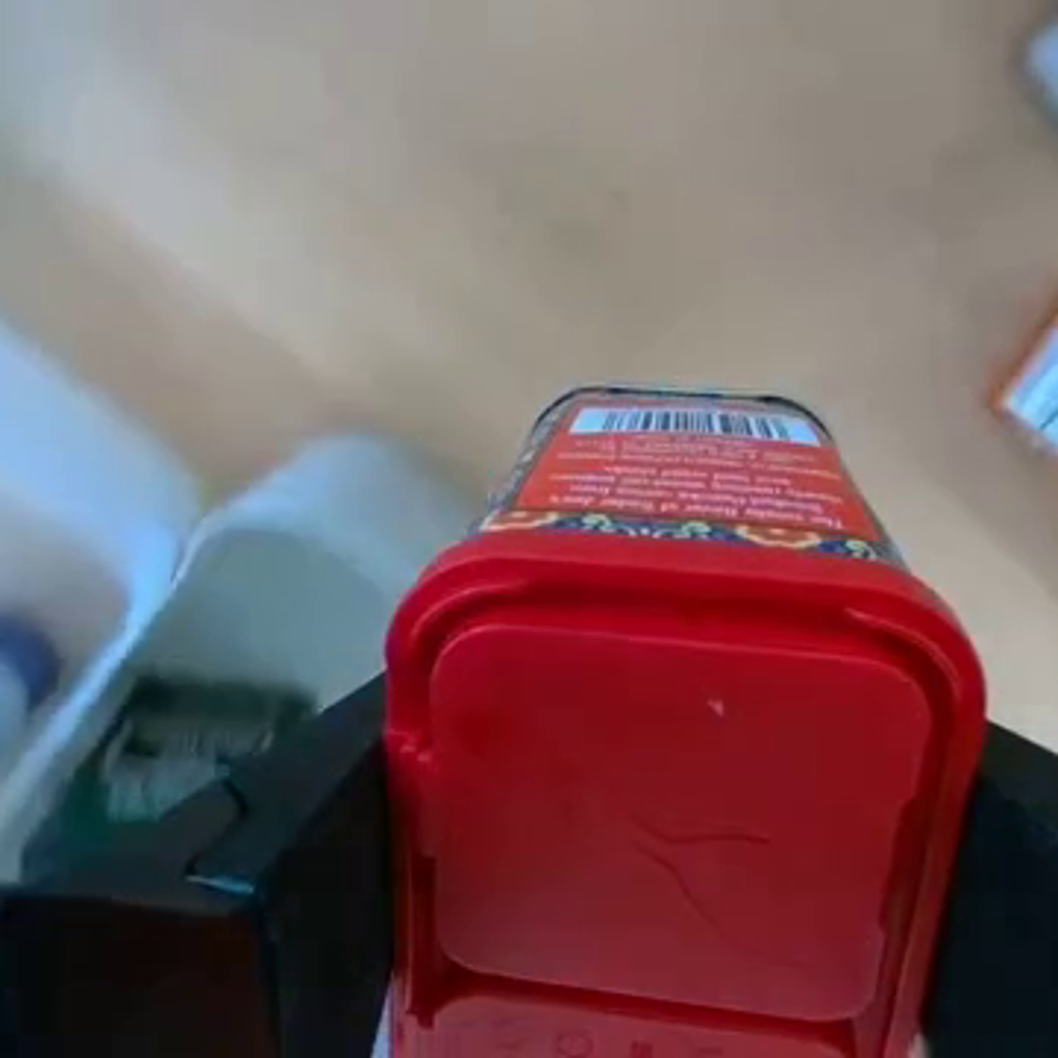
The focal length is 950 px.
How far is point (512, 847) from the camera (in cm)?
7.9
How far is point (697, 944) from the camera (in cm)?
8.0
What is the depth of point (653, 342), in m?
0.262
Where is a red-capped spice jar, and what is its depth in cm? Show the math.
Position in the image: (689, 715)
Edges: (386, 722), (983, 722)
Size in the image = 983 - 386 = 597 px
Actual size ≈ 4.7 cm
Distance from the camera = focal length · actual size / size in the image = 950 · 4.7 / 597 = 7.5 cm
